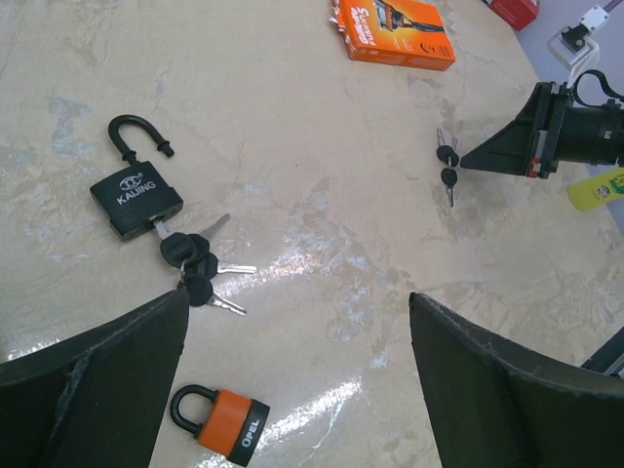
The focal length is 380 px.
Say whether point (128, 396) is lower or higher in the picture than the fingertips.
Lower.
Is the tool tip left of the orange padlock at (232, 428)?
No.
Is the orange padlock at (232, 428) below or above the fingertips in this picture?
Below.
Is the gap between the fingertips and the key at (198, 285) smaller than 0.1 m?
No.
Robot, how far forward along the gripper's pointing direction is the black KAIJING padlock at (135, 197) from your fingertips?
~0.144 m.
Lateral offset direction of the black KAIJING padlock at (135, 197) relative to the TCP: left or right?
Left.
